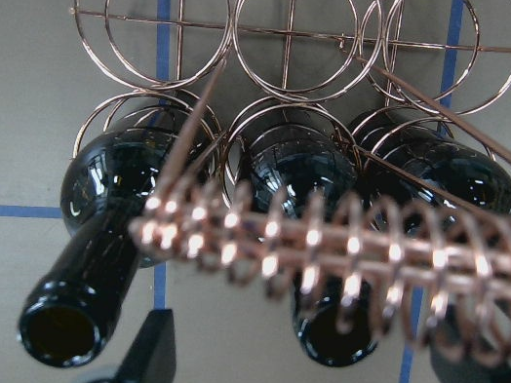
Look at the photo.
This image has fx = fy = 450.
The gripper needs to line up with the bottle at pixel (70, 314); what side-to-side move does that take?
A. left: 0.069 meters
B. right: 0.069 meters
A. left: 0.069 meters

